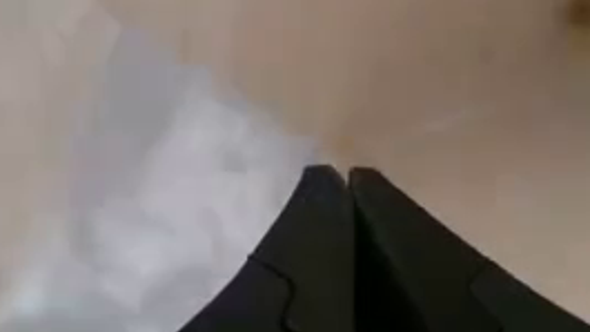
- Could you check if the spot at [301, 321] is closer to the camera than 9 cm? Answer yes or no.
- Yes
- I need to know which is nearer the camera, the spot at [25, 114] or the spot at [482, 43].
- The spot at [482, 43]
- How long would a straight line from the spot at [535, 1] to the spot at [482, 43] be? Give it in centimetres.
- Approximately 1.0 cm
- Has the spot at [145, 90] got more than 20 cm of space between it and the camera? Answer yes or no.
- No
- How far does the camera sit from the spot at [535, 1]? Give it in centimetres.
- Approximately 10.4 cm
- Give me the range from the camera to the spot at [277, 194]. Give it in centimetres.
- Approximately 12.6 cm
- Checking: how far is the spot at [52, 141] from my camera right now? Give it in centimetres.
- Approximately 13.0 cm
